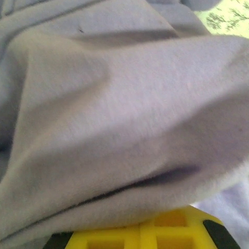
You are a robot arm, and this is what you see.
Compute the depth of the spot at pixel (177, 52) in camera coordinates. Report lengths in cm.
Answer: 7.5 cm
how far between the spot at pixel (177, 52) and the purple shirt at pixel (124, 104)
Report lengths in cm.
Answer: 2.9 cm
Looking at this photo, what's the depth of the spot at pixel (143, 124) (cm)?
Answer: 7.1 cm
